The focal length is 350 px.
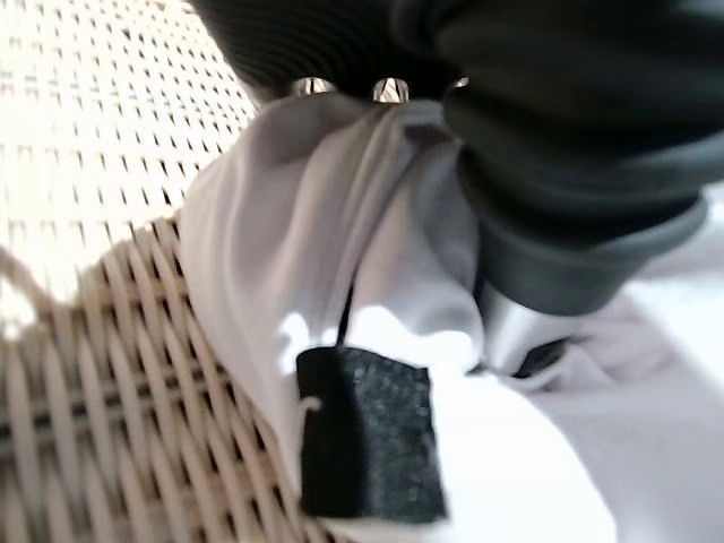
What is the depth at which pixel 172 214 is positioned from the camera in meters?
0.115

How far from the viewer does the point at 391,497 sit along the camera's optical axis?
0.075m

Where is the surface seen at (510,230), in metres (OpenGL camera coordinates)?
(0.030, 0.013, -0.075)

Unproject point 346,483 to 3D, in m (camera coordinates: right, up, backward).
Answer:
(-0.005, -0.041, -0.075)

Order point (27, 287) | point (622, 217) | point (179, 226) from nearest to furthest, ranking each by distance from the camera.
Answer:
point (622, 217) → point (27, 287) → point (179, 226)

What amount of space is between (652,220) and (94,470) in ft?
0.404

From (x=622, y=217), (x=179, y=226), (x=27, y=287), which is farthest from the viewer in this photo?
(x=179, y=226)

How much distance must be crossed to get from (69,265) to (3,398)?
0.037 meters

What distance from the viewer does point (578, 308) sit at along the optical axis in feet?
0.265

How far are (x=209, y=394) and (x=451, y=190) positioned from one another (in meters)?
0.082

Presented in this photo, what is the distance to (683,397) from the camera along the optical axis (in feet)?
0.334

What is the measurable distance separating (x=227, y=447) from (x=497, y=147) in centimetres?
9.1

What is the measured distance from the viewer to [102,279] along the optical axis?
0.098 meters

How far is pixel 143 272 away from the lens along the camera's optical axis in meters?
0.104

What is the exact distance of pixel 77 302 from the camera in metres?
0.093

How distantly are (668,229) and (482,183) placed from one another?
0.033m

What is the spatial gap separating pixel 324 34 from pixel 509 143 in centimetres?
5.0

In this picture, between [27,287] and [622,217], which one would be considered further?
[27,287]

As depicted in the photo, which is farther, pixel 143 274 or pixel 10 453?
pixel 143 274

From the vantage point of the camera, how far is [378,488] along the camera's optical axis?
0.076m

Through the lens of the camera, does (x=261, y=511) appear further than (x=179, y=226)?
No

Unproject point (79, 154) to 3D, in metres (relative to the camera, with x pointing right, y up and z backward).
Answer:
(-0.095, 0.045, -0.115)

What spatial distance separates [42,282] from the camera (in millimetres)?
91
